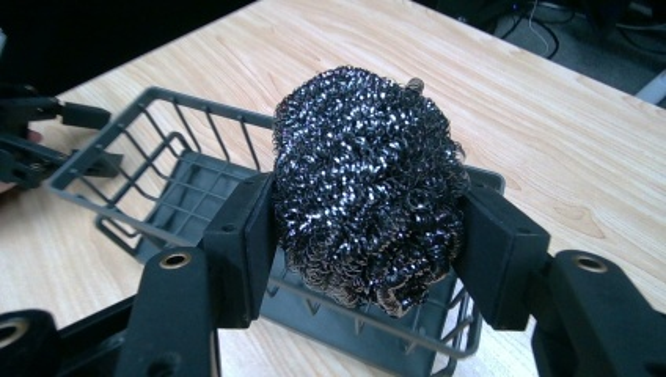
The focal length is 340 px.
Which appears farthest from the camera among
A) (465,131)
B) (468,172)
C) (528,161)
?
(465,131)

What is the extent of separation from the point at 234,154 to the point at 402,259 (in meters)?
0.277

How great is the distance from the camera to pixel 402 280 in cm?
8.0

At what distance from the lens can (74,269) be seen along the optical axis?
0.270 m

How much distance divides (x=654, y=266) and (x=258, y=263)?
295mm

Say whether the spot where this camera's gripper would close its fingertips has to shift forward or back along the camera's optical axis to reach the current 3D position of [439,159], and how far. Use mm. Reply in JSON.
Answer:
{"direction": "back", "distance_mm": 25}

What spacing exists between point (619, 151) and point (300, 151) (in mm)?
338

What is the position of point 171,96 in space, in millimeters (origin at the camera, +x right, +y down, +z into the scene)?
(-107, -61, 226)

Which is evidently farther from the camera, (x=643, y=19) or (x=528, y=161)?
(x=643, y=19)

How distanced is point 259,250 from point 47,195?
1.118ft

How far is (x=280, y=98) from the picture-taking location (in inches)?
14.65

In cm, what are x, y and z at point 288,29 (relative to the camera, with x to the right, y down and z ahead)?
(-5.9, -21.1, 45.1)

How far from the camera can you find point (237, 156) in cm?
32.7

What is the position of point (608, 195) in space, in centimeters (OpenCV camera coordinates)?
(22.4, 0.6, 27.5)

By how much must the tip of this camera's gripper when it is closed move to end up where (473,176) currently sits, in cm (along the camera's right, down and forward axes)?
(6.2, -1.2, 6.0)

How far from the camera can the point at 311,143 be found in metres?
0.087

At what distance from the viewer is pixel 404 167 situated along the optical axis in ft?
0.270

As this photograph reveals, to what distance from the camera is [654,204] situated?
0.268m

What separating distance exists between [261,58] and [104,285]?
0.964 feet

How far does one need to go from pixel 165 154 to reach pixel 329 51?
22.5 cm

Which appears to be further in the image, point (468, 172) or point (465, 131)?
point (465, 131)

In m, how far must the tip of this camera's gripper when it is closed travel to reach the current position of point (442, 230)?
0.034

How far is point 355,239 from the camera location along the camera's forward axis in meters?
0.079

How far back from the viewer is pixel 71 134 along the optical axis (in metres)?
0.363

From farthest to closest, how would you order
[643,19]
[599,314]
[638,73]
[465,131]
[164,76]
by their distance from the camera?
1. [643,19]
2. [638,73]
3. [164,76]
4. [465,131]
5. [599,314]

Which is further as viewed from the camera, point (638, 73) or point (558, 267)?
point (638, 73)

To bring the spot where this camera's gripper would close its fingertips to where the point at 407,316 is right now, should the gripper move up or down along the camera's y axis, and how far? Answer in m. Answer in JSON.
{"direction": "down", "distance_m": 0.067}
